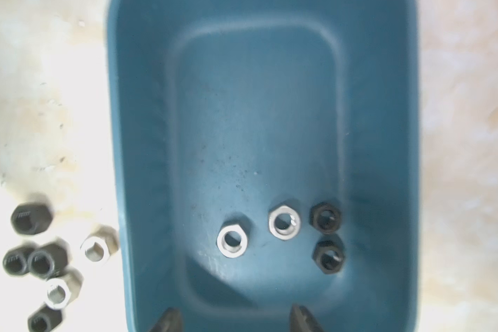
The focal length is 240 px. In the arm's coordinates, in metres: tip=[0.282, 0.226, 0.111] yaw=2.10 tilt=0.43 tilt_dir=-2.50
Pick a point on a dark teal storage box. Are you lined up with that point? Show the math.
Dark teal storage box: pixel (250, 99)
Spot straight below the gripper: (244, 242)
Error right in the image ≈ 0.004 m
Error up in the image ≈ 0.106 m
Image right, in the arm's axes = (cos(yaw), sin(yaw)) = (cos(2.10), sin(2.10)) = (-0.505, 0.863)
Image up, in the arm's axes = (-sin(yaw), cos(yaw)) = (-0.863, -0.505)
Move = error right × image right + error up × image up = 0.004 × (-0.505, 0.863) + 0.106 × (-0.863, -0.505) = (-0.093, -0.050) m
Target = tip + move = (0.282, 0.226) + (-0.093, -0.050) = (0.189, 0.176) m
Length of the move = √((-0.093)² + (-0.050)²) = 0.106 m
Lined up (within 0.02 m)? 0.106 ≥ 0.02, so no
